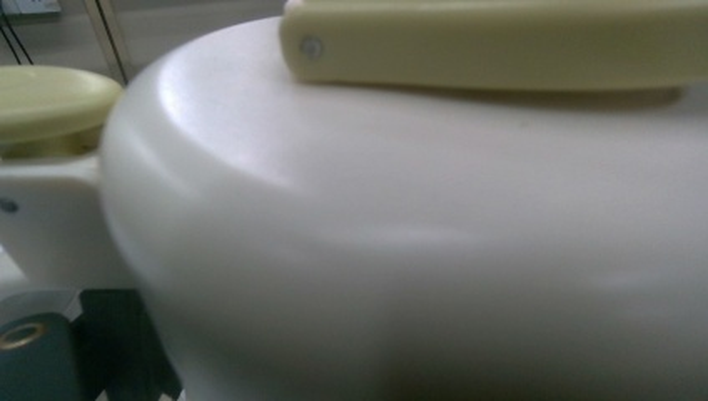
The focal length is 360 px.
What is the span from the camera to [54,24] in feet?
3.272

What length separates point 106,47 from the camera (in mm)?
1097

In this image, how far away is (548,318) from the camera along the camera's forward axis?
4.4 cm

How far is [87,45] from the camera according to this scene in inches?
42.11

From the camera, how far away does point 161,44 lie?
118.1 cm

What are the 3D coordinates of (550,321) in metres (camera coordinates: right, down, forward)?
(0.024, 0.015, 0.044)

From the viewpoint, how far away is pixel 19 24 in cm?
95.2

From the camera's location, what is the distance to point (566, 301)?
4.4 centimetres

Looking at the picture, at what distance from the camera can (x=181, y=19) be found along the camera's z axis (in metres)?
1.179

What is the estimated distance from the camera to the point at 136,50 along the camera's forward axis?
3.772 ft
